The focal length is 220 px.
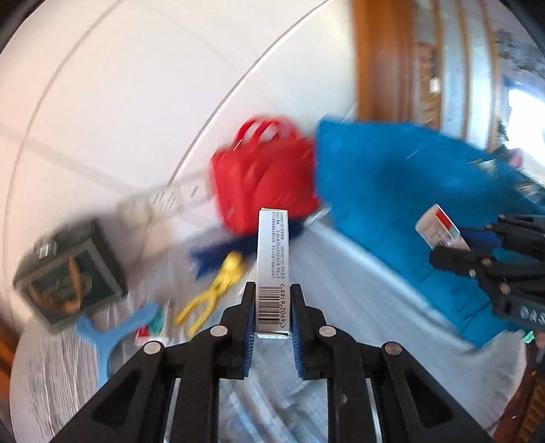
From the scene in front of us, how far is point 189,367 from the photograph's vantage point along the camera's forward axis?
5.5 centimetres

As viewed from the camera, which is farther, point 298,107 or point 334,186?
point 298,107

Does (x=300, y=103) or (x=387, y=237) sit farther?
(x=300, y=103)

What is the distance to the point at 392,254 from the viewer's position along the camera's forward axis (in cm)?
38.2

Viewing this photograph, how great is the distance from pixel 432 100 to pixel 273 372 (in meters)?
1.469

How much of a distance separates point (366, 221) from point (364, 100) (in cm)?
54.2

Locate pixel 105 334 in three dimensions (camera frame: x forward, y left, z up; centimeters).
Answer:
(29.5, 33.6, -22.1)

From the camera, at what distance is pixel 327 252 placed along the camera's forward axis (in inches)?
20.21

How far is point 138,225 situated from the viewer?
0.473 m

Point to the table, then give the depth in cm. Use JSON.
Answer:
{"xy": [359, 277], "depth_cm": 43.6}

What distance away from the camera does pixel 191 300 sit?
402 mm

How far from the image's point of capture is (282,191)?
512 mm

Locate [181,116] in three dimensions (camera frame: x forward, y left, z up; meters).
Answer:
(0.442, 0.213, 0.251)

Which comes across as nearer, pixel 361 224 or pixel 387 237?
pixel 387 237

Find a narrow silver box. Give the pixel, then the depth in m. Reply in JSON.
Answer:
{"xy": [273, 267], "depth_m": 0.118}

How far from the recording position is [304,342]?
73mm

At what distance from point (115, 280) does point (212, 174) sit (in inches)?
13.39

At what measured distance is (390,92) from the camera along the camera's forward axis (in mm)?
666

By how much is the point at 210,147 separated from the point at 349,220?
38.5 centimetres
